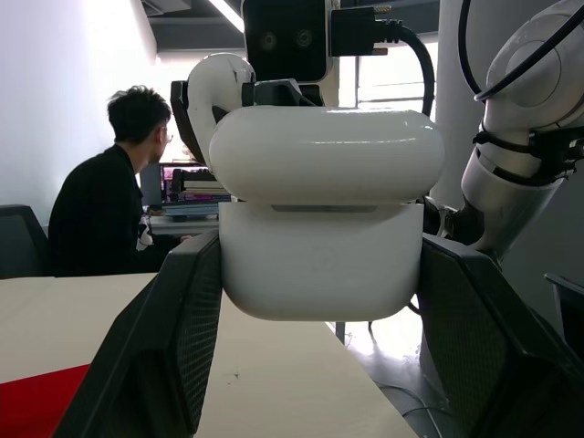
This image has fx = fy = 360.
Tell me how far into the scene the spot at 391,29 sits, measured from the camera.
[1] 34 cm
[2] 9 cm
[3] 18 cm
[3] 18 cm
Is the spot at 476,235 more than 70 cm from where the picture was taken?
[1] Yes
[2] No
[2] No
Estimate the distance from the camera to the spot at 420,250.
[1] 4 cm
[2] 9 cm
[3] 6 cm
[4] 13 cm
[2] 9 cm
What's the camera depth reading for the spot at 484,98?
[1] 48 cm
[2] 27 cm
[2] 27 cm
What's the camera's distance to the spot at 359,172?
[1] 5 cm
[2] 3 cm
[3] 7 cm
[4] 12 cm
[3] 7 cm
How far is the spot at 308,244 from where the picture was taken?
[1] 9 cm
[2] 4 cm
[1] 9 cm
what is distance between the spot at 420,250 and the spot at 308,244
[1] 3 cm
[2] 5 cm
[1] 3 cm
